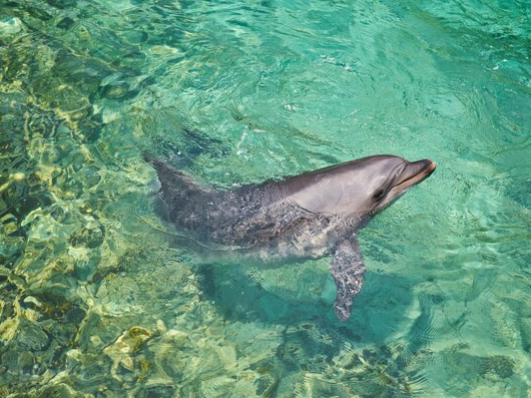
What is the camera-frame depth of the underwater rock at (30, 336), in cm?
523.0
